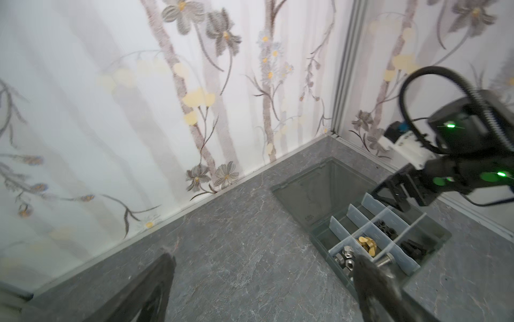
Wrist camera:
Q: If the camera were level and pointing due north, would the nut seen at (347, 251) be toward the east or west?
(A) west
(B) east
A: B
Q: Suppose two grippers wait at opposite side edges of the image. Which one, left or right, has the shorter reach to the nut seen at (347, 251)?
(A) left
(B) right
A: B
